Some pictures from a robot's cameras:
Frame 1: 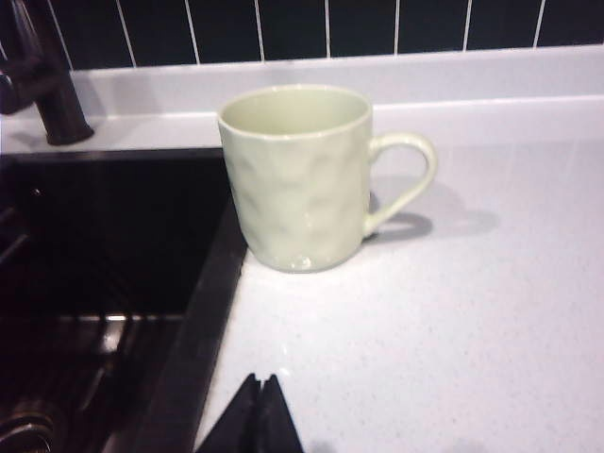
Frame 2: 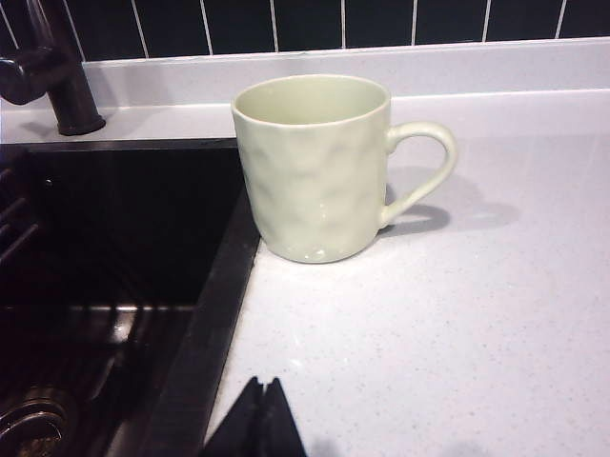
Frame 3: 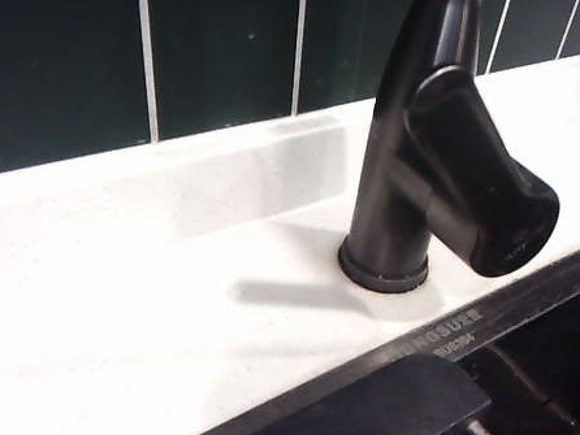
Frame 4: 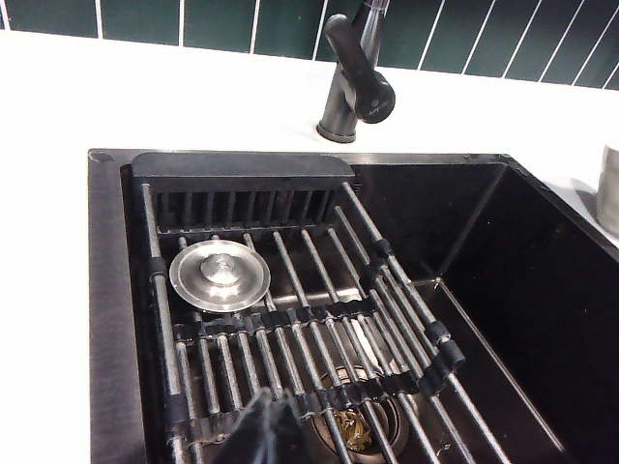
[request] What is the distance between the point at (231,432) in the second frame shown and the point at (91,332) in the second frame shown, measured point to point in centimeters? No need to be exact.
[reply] Approximately 49 cm.
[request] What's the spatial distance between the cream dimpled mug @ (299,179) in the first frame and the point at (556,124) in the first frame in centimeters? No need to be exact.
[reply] Roughly 34 cm in a straight line.
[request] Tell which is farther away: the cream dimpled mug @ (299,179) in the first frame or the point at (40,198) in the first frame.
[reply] The point at (40,198) in the first frame is further.
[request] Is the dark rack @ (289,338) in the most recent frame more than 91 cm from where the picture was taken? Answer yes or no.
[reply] no
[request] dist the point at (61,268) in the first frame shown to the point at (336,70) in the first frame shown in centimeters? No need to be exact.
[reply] Just about 38 cm.
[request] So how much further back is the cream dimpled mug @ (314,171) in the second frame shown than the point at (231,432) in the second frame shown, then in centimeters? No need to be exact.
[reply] 15 cm farther.
